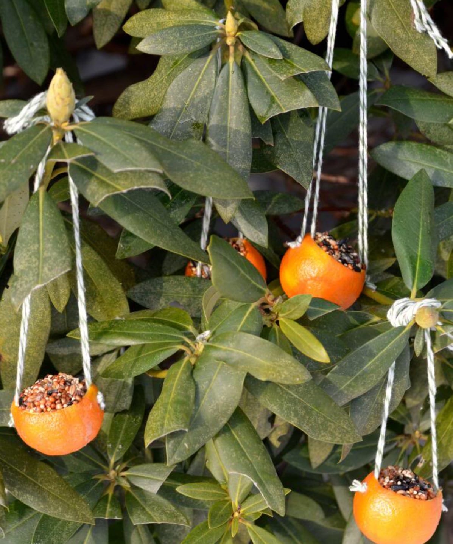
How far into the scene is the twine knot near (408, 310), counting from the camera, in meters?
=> 0.818 m.
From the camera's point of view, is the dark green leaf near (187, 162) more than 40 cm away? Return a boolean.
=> True
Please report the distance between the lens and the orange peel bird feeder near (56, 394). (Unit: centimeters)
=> 80.2 cm.
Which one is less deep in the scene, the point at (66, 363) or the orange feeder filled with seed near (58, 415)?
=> The orange feeder filled with seed near (58, 415).
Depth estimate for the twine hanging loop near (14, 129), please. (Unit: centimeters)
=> 76.4 cm.
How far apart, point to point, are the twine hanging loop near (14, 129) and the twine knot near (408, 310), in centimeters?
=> 33.7 cm.
